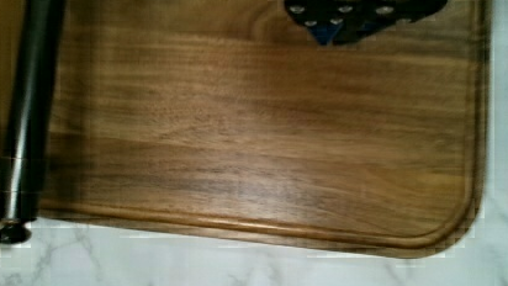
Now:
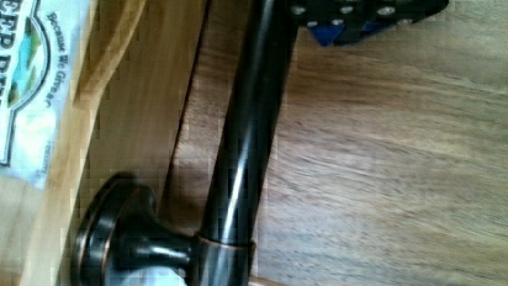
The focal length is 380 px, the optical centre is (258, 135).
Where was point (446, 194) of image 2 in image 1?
[189, 118]
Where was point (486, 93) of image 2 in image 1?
[210, 43]
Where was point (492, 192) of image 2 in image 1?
[220, 113]
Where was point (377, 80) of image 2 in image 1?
[133, 43]
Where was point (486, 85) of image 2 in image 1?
[209, 38]
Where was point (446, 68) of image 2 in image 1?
[181, 29]
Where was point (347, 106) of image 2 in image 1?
[113, 65]
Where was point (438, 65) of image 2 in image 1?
[175, 28]
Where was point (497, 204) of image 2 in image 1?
[224, 120]
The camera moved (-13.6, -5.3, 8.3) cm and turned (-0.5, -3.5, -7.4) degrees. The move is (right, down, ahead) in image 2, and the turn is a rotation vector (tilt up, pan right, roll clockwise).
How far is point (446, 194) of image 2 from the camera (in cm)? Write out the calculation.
Same point in image 1: (189, 118)
Lens distortion: small
Without the rotation = (189, 118) rotated by (0.5, 3.5, 7.4) degrees = (216, 108)
Shift in x = 216 − 446 = -230 px
Pixels from centre = 216 − 258 = -42 px
Depth = (focal length × move right − pixels from centre × move ahead) / shift = (380 × (-13.6) − (-42) × 8.3) / (-230) = (-5168 − (-348.6)) / (-230) = -4819.4 / (-230) = 21.0 cm
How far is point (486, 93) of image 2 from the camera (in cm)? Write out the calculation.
Same point in image 1: (210, 43)
Lens distortion: small
Without the rotation = (210, 43) rotated by (0.5, 3.5, 7.4) degrees = (246, 36)
Shift in x = 246 − 486 = -240 px
Pixels from centre = 246 − 258 = -12 px
Depth = (focal length × move right − pixels from centre × move ahead) / shift = (380 × (-13.6) − (-12) × 8.3) / (-240) = (-5168 − (-99.6)) / (-240) = -5068.4 / (-240) = 21.1 cm
